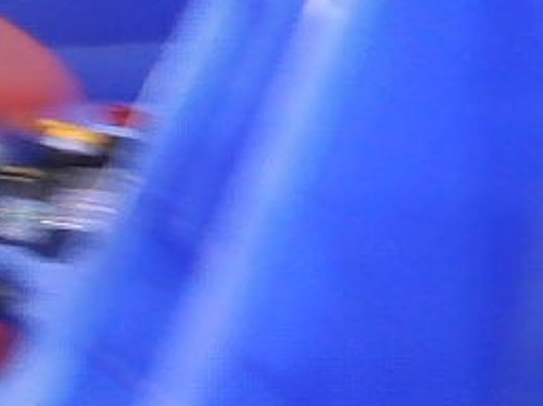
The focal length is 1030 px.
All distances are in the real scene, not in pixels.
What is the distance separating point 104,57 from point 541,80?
311 mm

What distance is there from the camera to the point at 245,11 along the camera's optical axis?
358 millimetres

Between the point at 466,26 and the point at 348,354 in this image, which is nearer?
the point at 348,354

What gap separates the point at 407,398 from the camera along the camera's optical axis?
0.340 metres

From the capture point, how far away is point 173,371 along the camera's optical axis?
266 millimetres

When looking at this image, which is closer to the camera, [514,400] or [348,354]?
[348,354]

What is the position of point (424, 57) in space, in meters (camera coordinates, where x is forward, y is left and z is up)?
(0.343, -0.051, 0.049)

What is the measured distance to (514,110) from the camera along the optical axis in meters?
0.399

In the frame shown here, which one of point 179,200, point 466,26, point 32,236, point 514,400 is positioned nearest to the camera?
point 179,200

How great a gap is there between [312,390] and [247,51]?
125 mm

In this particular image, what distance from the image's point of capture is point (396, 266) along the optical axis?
1.089 ft

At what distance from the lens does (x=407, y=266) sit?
1.109 ft

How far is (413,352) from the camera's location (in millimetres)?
342

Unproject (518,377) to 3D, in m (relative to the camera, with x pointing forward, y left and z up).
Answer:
(0.400, -0.095, -0.067)

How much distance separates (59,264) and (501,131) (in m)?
0.276

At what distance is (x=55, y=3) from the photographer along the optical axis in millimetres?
632

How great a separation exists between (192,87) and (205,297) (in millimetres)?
90

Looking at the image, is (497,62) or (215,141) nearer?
(215,141)

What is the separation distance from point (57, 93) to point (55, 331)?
0.112 meters

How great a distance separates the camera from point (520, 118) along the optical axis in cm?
40.4

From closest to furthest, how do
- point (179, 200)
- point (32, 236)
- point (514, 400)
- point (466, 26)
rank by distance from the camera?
point (179, 200), point (466, 26), point (514, 400), point (32, 236)

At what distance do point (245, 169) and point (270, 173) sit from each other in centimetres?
6.2

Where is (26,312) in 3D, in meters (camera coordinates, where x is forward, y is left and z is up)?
(0.560, 0.130, -0.058)
